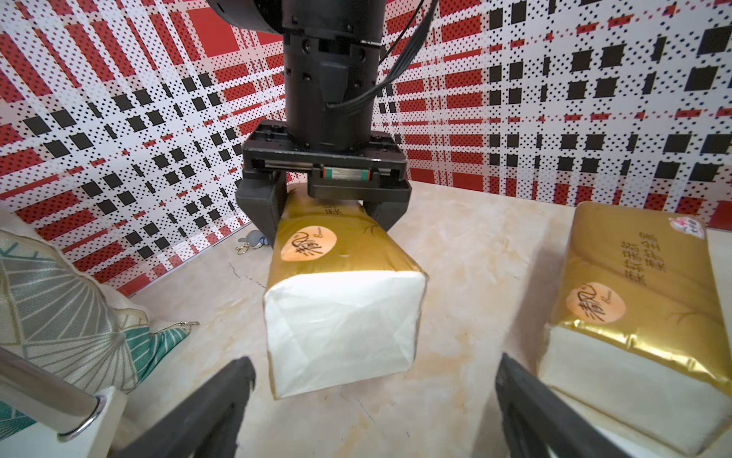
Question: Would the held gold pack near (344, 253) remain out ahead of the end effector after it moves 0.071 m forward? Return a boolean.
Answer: False

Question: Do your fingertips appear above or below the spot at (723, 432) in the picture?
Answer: Above

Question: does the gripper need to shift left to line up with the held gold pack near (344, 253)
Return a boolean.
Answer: True

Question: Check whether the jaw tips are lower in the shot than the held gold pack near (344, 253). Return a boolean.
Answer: True

